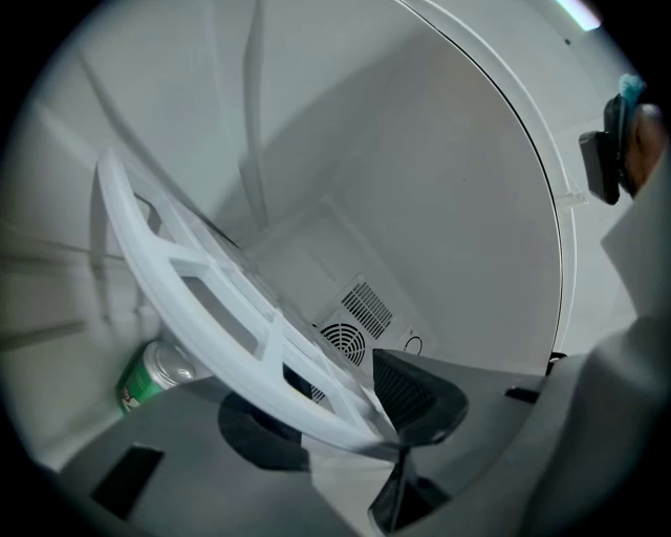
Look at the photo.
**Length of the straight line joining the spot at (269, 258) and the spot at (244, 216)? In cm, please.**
about 8.5 cm

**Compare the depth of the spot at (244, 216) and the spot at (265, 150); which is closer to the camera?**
the spot at (265, 150)

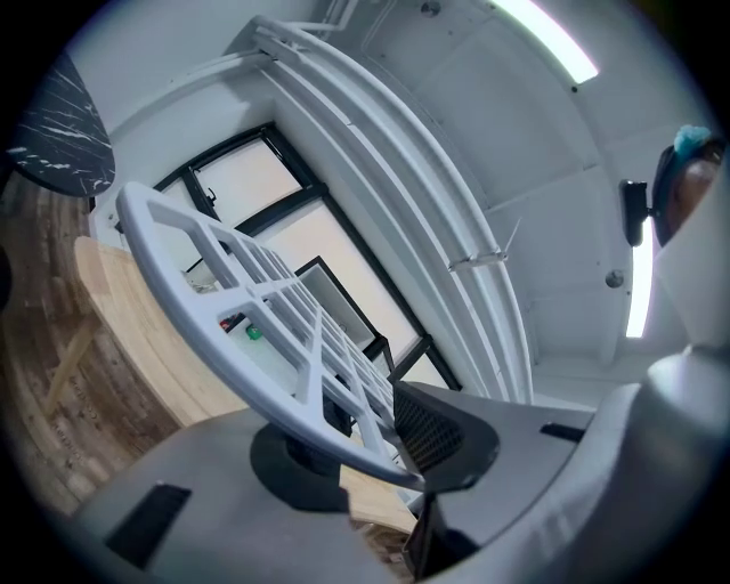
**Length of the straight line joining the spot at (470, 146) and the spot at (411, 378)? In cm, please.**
about 246.4 cm

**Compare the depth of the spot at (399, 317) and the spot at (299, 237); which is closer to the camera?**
the spot at (299, 237)

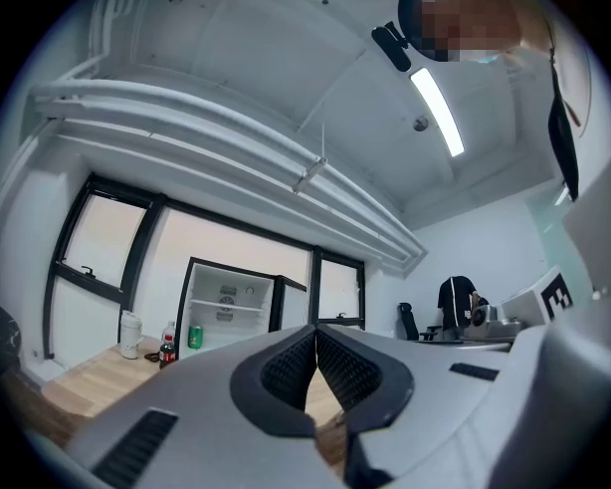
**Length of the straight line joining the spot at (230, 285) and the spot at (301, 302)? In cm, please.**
about 43.5 cm

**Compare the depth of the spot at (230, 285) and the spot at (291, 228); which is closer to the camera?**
the spot at (230, 285)

